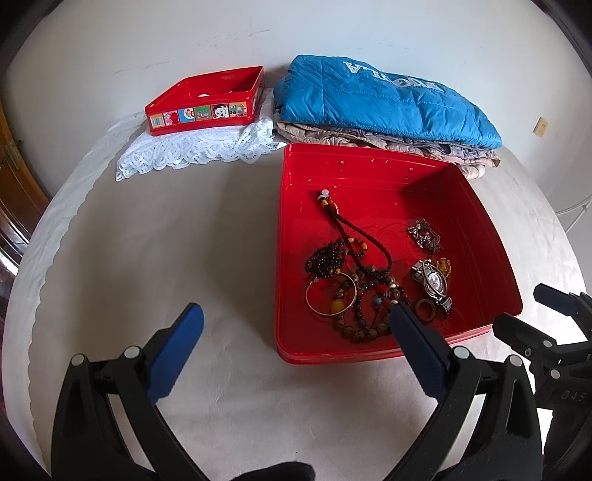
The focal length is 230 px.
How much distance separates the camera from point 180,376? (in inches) 6.5 in
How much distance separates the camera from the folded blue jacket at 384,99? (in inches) 12.1 in
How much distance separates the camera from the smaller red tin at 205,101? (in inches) 13.0 in
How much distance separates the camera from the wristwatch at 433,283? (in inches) 8.3 in
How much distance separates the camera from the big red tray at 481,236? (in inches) 8.6 in
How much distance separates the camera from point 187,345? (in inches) 3.3 in
